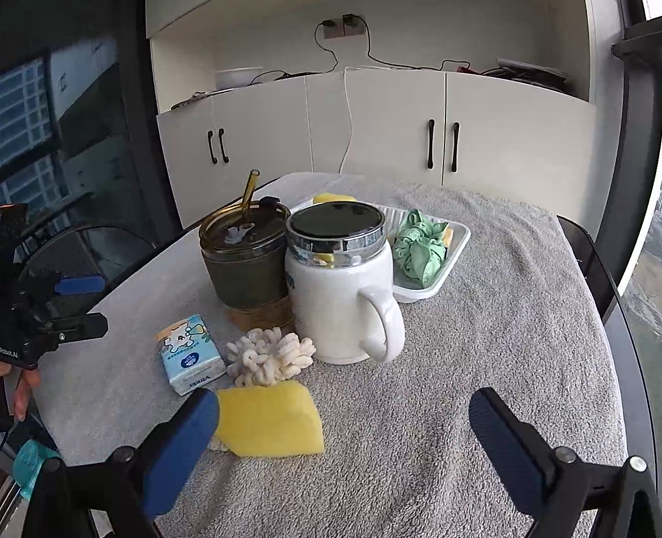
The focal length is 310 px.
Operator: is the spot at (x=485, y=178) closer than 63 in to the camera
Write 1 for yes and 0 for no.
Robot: 1
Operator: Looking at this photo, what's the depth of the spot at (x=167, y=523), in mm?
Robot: 134 mm
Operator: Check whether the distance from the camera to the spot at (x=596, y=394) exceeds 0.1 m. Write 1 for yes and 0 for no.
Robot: 1
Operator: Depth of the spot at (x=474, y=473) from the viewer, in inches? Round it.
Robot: 6 in
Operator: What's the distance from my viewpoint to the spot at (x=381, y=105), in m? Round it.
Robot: 0.70 m
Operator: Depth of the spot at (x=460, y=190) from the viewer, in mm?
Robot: 628 mm
